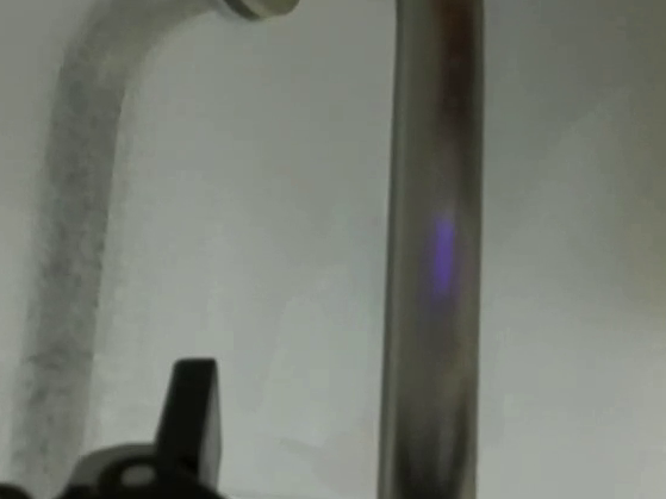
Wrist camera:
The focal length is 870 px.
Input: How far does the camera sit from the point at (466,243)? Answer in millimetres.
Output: Around 175 millimetres
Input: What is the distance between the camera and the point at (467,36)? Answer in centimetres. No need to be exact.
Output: Around 19 centimetres
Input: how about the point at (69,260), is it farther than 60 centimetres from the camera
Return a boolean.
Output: False
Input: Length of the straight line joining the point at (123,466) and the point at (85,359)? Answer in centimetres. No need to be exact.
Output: Around 13 centimetres
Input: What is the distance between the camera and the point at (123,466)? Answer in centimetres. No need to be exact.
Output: Around 11 centimetres
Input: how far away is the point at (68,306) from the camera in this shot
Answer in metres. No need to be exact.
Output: Around 0.23 metres
